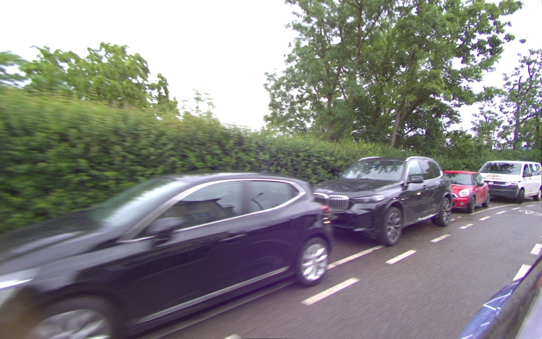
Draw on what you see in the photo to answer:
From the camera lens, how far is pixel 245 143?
797 centimetres

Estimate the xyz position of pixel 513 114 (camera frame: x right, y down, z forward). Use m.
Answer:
(22.57, -4.52, 25.64)

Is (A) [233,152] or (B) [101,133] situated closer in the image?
(B) [101,133]

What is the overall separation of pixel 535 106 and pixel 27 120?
34479 mm

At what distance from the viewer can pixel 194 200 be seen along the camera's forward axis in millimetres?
4064

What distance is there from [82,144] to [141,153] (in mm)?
1072

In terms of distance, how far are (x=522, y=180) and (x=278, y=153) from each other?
11.9m

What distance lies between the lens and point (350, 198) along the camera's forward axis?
5.36 m

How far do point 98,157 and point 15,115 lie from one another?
1.42 m

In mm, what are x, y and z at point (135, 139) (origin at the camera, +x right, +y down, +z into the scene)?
(-2849, -551, 6043)

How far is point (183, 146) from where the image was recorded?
672cm

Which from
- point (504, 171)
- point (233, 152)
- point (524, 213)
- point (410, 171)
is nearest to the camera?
point (410, 171)

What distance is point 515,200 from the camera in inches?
539

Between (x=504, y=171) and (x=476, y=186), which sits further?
(x=504, y=171)

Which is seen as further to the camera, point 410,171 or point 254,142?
point 254,142

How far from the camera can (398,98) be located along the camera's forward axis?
51.8 feet

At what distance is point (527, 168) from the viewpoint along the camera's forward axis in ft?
43.3

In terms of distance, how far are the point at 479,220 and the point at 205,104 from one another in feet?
29.2

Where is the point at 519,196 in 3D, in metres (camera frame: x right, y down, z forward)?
(11.40, 1.30, 12.68)

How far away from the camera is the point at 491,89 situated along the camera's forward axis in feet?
56.0

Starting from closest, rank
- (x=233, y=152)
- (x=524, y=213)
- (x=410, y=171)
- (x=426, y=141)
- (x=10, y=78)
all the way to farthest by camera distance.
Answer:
1. (x=410, y=171)
2. (x=233, y=152)
3. (x=10, y=78)
4. (x=524, y=213)
5. (x=426, y=141)

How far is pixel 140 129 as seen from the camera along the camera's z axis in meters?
6.22

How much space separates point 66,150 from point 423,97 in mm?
17927
